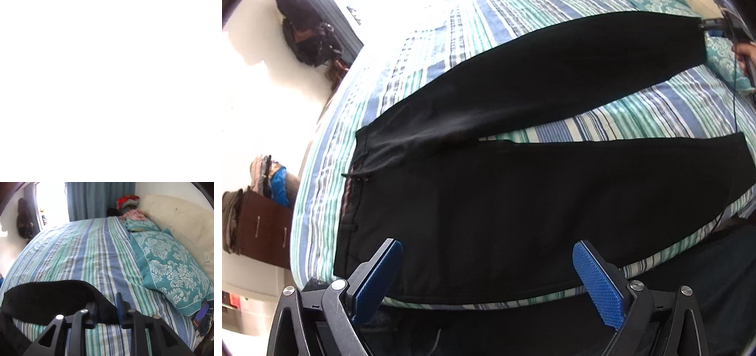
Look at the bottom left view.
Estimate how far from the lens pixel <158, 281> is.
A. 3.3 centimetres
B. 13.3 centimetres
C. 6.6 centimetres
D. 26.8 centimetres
D
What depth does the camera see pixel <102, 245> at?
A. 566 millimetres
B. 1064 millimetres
A
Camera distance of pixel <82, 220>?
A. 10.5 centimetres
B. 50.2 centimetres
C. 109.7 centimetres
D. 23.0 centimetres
C
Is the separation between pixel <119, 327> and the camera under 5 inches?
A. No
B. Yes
A
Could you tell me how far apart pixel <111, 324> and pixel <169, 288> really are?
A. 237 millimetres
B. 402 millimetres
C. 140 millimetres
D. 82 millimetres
A
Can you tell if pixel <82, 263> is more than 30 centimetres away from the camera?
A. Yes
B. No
A
